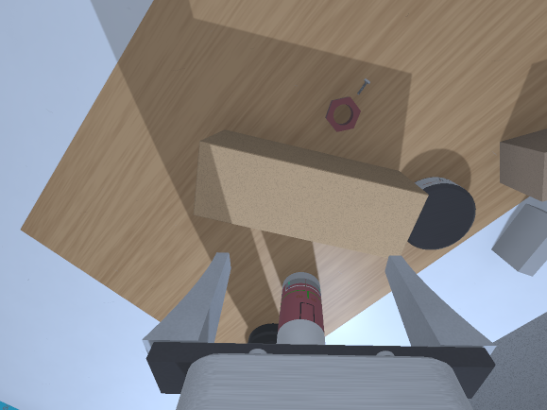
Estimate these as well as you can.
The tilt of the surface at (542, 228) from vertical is 0°.
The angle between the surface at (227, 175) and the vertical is 90°.
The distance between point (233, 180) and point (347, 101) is 15 centimeters.
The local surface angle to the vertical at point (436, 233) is 90°.
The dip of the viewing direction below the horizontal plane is 68°.
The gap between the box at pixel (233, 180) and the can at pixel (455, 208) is 1 centimeter.
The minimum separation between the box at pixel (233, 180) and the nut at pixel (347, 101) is 3 centimeters.
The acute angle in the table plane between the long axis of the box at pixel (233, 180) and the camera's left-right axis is 11°.
